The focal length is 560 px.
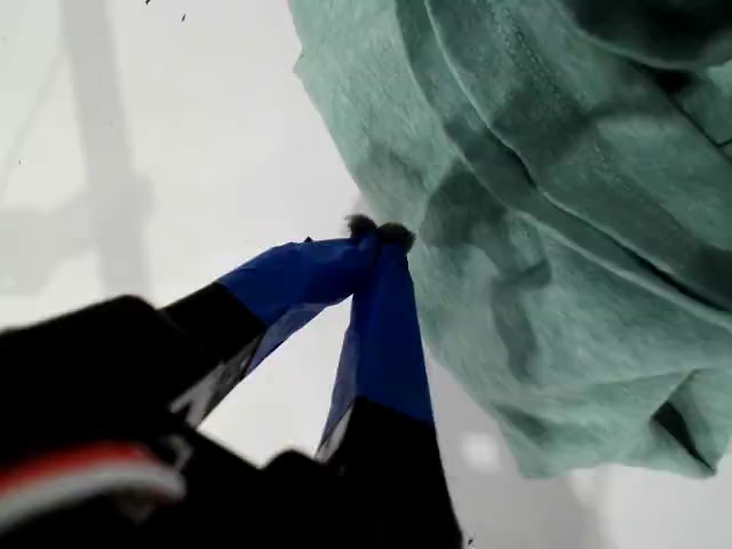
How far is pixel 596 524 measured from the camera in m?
0.17

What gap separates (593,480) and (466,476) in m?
0.04

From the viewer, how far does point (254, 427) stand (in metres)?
0.24

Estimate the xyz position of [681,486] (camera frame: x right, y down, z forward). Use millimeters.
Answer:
(91, 61, 163)

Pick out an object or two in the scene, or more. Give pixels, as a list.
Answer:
- tshirt (549, 229)

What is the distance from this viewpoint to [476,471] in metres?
0.19

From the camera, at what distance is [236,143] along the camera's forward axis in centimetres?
20.9

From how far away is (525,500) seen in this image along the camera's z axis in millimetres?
185

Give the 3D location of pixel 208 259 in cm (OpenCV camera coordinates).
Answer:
(-6.3, -0.6, 22.9)

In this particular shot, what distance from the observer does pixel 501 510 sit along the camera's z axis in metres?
0.19

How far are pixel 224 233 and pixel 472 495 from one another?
134 mm

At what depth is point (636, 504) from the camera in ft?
0.55

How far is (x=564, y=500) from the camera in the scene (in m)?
0.18
